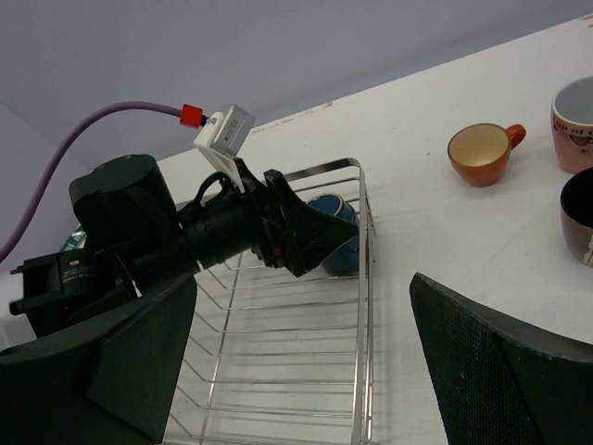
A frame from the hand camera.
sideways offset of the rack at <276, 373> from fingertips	3 centimetres left
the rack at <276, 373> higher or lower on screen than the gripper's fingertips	lower
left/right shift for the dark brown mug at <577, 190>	23 centimetres right
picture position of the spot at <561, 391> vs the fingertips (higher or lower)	lower
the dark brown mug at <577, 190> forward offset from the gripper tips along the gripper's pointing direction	14 centimetres
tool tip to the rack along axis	6 centimetres
